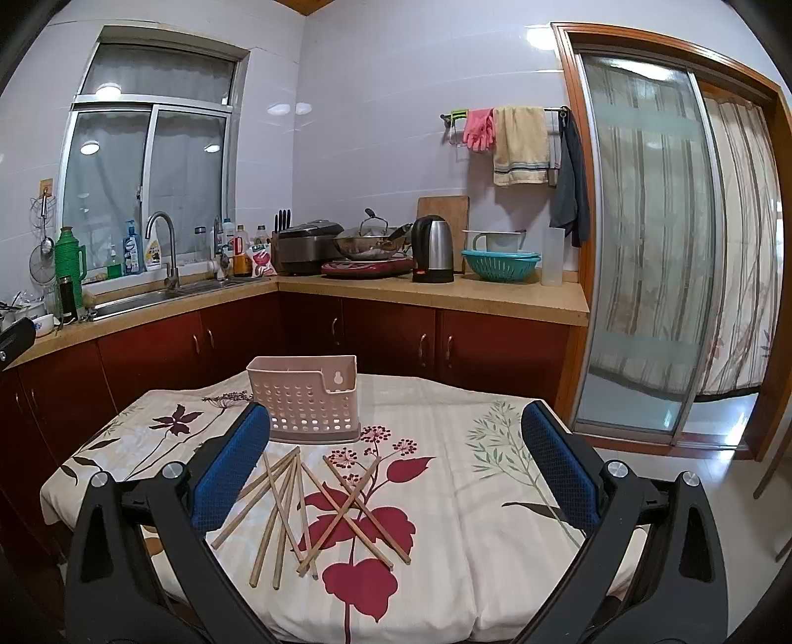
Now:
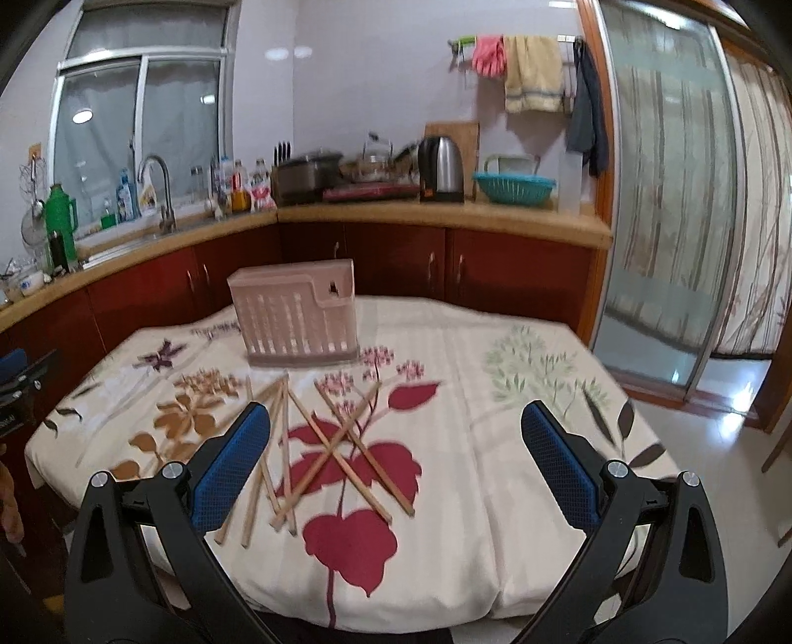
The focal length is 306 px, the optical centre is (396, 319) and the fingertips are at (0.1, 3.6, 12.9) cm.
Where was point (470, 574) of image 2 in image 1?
[454, 604]
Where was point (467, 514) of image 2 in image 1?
[452, 561]
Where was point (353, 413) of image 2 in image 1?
[358, 484]
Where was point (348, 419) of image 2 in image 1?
[354, 489]
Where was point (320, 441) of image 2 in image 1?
[331, 506]
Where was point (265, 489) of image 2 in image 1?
[289, 543]
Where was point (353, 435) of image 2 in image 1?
[359, 502]
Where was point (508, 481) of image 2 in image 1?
[485, 536]
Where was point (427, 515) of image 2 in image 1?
[420, 563]
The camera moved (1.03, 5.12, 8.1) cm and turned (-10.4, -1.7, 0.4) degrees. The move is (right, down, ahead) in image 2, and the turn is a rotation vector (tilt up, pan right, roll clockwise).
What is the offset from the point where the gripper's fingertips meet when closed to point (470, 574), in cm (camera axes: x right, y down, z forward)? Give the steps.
Same point in image 1: (454, 604)
Lens distortion: too large to triangulate
Depth by eye ≈ 17.6 cm
Right of the camera ≈ 6.0 cm
Down from the camera ≈ 20.5 cm
Offset = (right, down, depth) - fingertips = (6.0, 20.5, 17.6) - (0.1, 3.6, 12.9) = (5.9, 16.9, 4.7) cm
Between the fingers? no
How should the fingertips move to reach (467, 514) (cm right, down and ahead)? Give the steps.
Same point in image 1: (452, 561)
Lens distortion: too large to triangulate
Depth by eye ≈ 23.2 cm
Right of the camera ≈ 6.5 cm
Down from the camera ≈ 17.9 cm
Offset = (right, down, depth) - fingertips = (6.5, 17.9, 23.2) - (0.1, 3.6, 12.9) = (6.4, 14.3, 10.3) cm
Between the fingers? no
